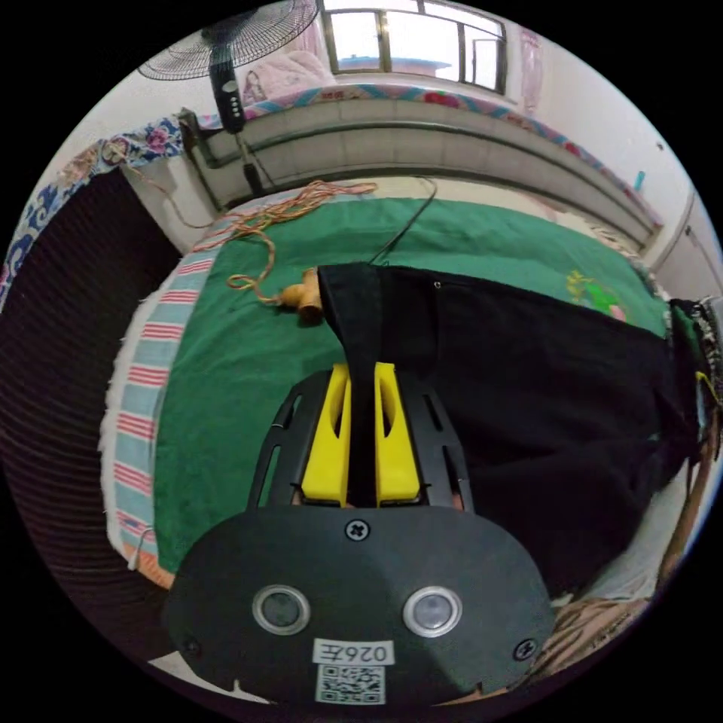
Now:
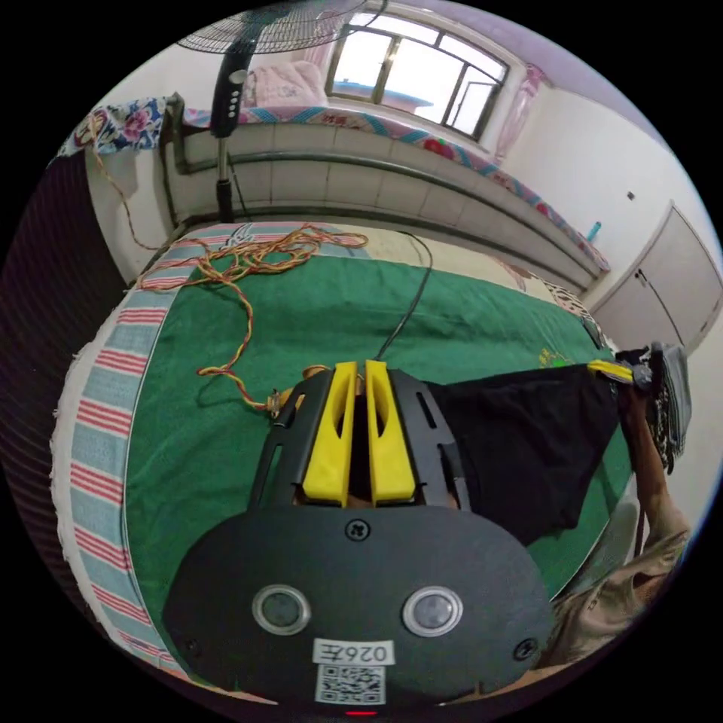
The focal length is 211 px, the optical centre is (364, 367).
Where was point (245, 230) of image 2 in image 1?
[272, 199]
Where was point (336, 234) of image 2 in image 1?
[348, 186]
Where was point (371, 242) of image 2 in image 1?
[381, 187]
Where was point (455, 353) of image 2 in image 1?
[454, 262]
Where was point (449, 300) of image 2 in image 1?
[450, 220]
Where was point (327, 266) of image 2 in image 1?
[334, 208]
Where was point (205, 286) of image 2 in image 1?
[240, 238]
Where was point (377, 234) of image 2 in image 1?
[389, 181]
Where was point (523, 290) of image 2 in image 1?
[551, 220]
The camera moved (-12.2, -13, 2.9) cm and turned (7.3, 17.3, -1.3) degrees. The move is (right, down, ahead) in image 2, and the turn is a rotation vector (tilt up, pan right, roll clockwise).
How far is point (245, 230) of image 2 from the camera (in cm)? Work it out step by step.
Same point in image 1: (272, 199)
Lens distortion: too large to triangulate
Estimated depth ≈ 47.8 cm
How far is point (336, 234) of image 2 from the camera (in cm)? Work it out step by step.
Same point in image 1: (348, 186)
Lens distortion: too large to triangulate
Estimated depth ≈ 53.6 cm
